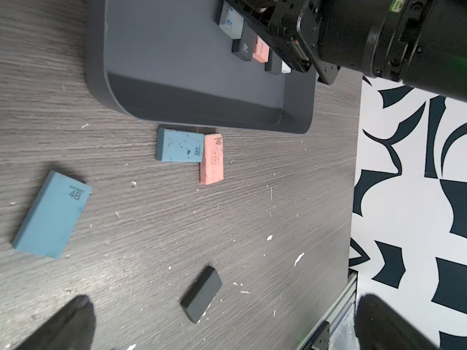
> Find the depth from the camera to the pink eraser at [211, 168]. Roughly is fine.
262mm
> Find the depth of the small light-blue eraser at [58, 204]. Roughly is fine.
163mm
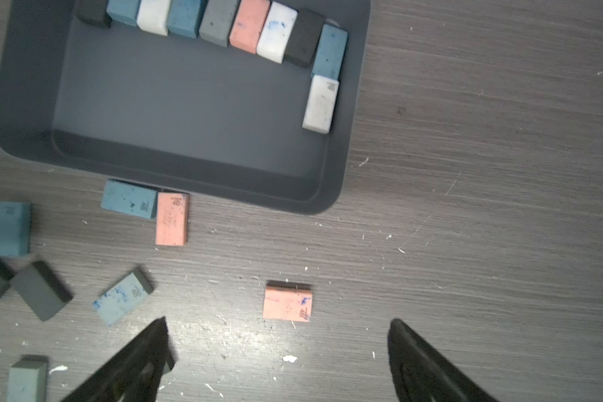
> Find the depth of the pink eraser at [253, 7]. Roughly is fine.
207mm
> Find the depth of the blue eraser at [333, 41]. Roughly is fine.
210mm
